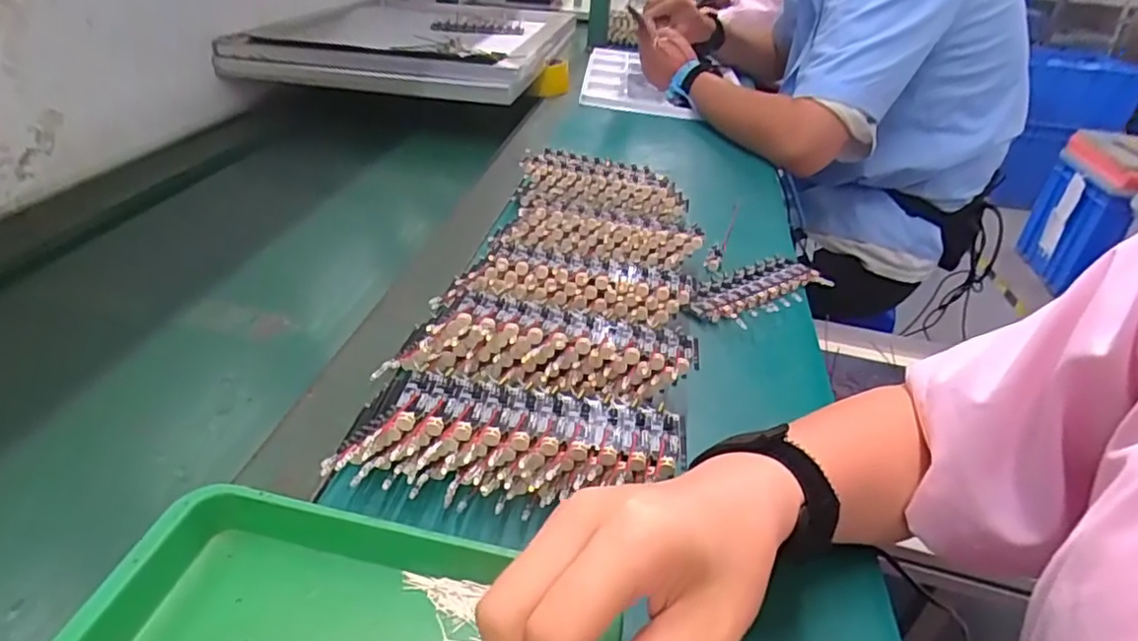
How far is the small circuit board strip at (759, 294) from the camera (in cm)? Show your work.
Endpoints: (687, 313), (816, 270)
Real span ≈ 12.4 cm
Span in pixels = √((816 − 687)² + (313 − 270)²) = 136 px
Focal length ≈ 630 px
Depth = focal length × real span ÷ span in pixels = 630 × 12.4 ÷ 136 = 57.4 cm
